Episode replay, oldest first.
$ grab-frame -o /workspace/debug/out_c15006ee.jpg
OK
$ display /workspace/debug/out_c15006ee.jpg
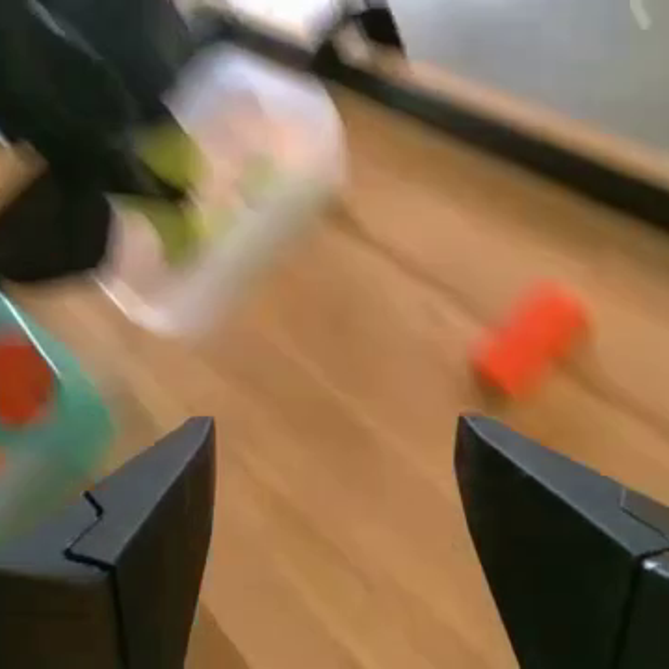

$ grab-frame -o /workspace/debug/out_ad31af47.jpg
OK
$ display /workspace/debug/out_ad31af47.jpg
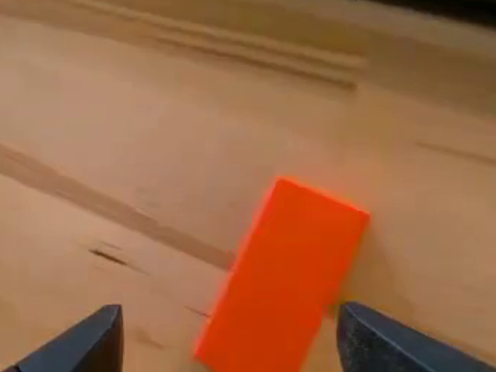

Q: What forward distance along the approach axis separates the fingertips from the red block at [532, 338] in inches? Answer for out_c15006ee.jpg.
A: 8.0 in
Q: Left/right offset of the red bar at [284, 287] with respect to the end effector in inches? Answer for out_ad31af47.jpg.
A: right: 0.7 in
